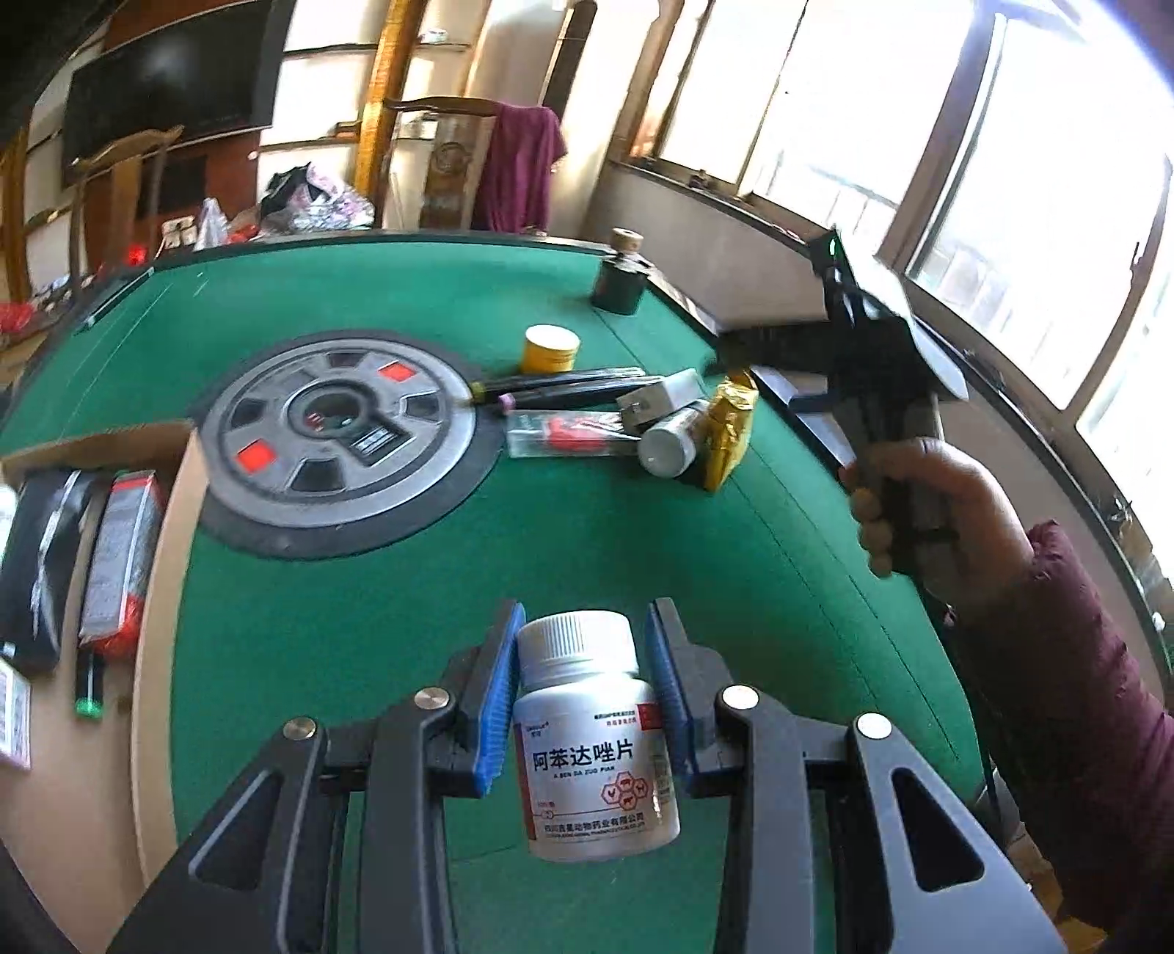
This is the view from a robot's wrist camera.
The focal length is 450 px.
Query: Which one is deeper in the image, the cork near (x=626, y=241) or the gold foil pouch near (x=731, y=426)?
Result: The cork.
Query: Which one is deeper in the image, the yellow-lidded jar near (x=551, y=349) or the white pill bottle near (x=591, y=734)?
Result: The yellow-lidded jar.
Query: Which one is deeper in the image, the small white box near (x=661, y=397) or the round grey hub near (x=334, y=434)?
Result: The small white box.
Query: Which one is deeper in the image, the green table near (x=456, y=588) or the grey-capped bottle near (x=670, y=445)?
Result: The grey-capped bottle.
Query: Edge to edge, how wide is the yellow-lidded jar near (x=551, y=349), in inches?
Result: About 1.6 in.
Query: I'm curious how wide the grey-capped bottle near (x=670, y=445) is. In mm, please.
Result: About 33 mm.
